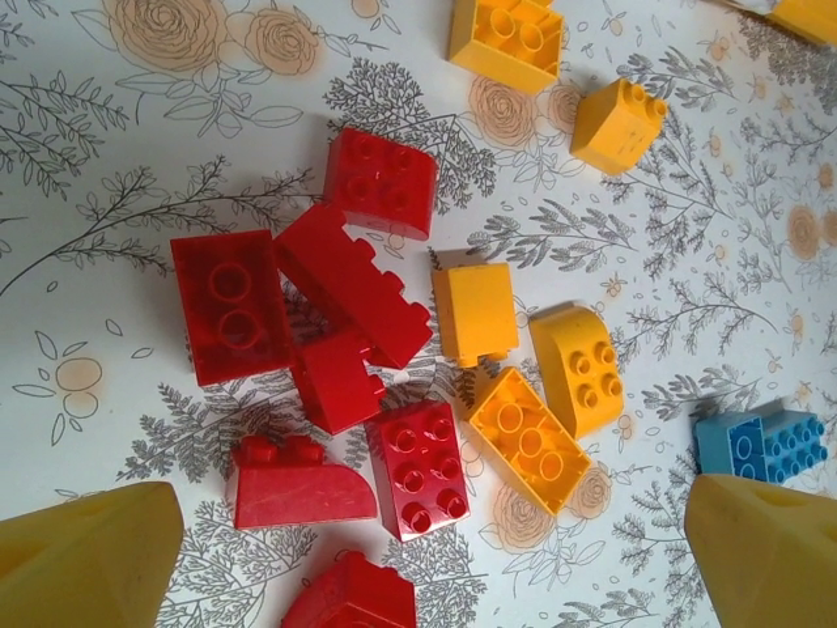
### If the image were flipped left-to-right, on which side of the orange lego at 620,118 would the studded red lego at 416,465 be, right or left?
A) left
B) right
B

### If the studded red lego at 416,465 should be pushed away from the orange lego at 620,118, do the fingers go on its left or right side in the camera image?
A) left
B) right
B

